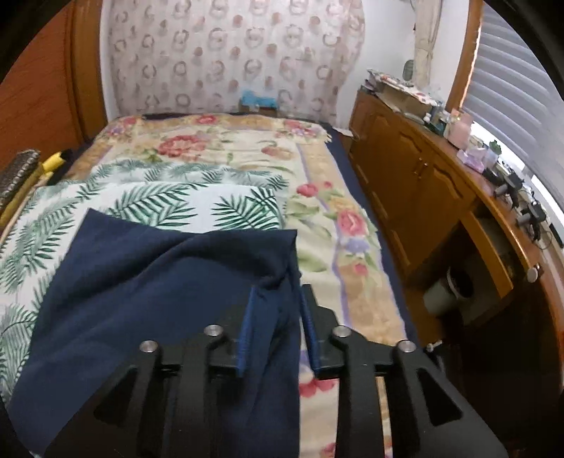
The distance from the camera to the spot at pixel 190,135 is 981 mm.
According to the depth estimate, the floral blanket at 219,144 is 936 mm from the camera.
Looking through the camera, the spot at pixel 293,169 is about 851 mm away.
